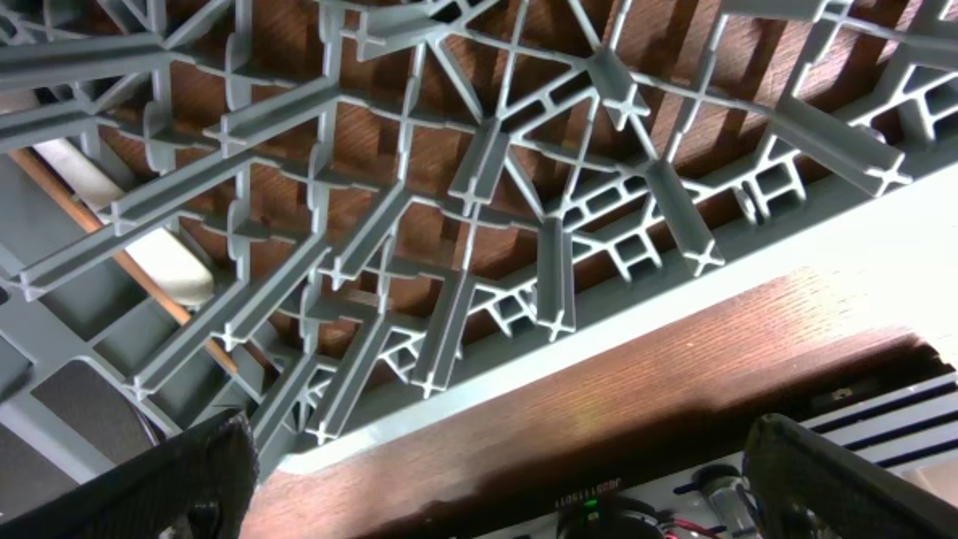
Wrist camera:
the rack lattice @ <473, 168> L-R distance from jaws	1.0 cm to the left.
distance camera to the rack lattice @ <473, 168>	17.1 cm.
